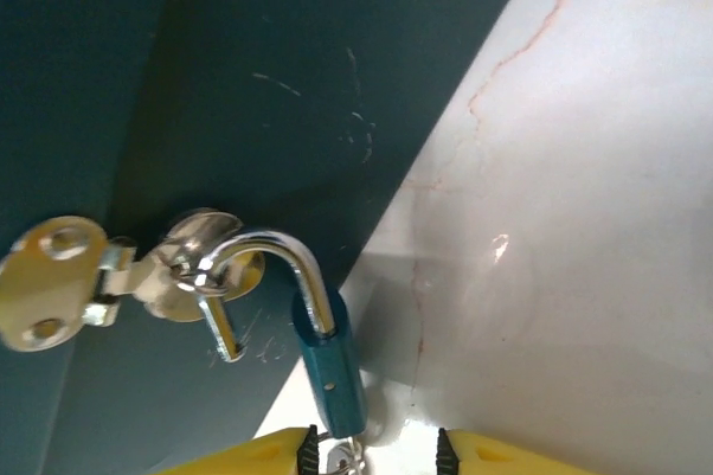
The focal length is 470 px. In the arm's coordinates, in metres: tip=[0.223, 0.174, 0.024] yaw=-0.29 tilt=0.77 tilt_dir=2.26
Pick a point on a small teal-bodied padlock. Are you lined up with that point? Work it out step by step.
Small teal-bodied padlock: at (333, 379)
Spot straight below the gripper: (413, 432)
Gap right in the image ≈ -0.010 m
Gap up in the image ≈ 0.014 m
Image right, in the arm's axes = (cos(yaw), sin(yaw)) = (cos(-0.29), sin(-0.29)) = (0.958, -0.286)
Image up, in the arm's axes = (-sin(yaw), cos(yaw)) = (0.286, 0.958)
Move = gap right × image right + gap up × image up = -0.010 × (0.958, -0.286) + 0.014 × (0.286, 0.958) = (-0.006, 0.016) m
Goal = tip + move = (0.223, 0.174) + (-0.006, 0.016) = (0.217, 0.190) m
Length of the move = √((-0.006)² + 0.016²) = 0.017 m
Lined up (within 0.02 m)? 0.017 < 0.02, so yes
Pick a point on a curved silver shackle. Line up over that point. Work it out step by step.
Curved silver shackle: at (274, 243)
Spot straight below the gripper: (413, 432)
Gap right in the image ≈ -0.004 m
Gap up in the image ≈ 0.042 m
Image right, in the arm's axes = (cos(yaw), sin(yaw)) = (cos(-0.29), sin(-0.29)) = (0.958, -0.286)
Image up, in the arm's axes = (-sin(yaw), cos(yaw)) = (0.286, 0.958)
Move = gap right × image right + gap up × image up = -0.004 × (0.958, -0.286) + 0.042 × (0.286, 0.958) = (0.008, 0.041) m
Goal = tip + move = (0.223, 0.174) + (0.008, 0.041) = (0.231, 0.215) m
Length of the move = √(0.008² + 0.041²) = 0.042 m
Lined up to begin with (within 0.02 m)? 0.042 ≥ 0.02, so no
